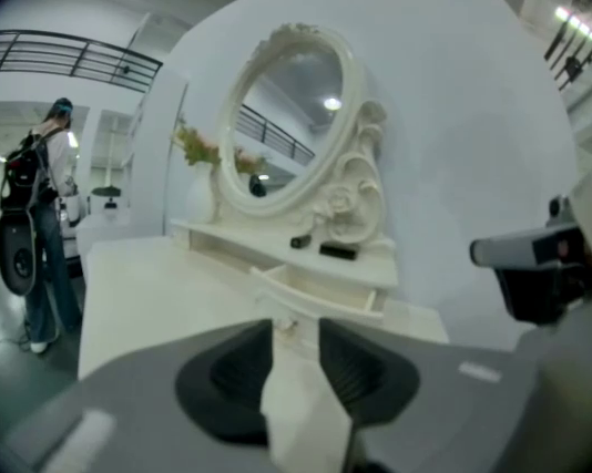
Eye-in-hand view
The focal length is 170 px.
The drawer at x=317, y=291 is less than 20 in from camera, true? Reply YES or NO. YES
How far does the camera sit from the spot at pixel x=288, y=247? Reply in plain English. The camera is separated from the spot at pixel x=288, y=247 by 12.4 in.
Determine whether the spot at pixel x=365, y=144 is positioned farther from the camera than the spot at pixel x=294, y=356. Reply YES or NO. YES
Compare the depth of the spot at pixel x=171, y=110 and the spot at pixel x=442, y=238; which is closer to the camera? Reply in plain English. Of the spot at pixel x=171, y=110 and the spot at pixel x=442, y=238, the camera is closer to the spot at pixel x=442, y=238.
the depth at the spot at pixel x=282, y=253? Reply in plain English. From the viewpoint of this photo, the spot at pixel x=282, y=253 is 11.0 in away.
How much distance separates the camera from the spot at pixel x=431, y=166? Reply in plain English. The spot at pixel x=431, y=166 sits 11.3 in from the camera.
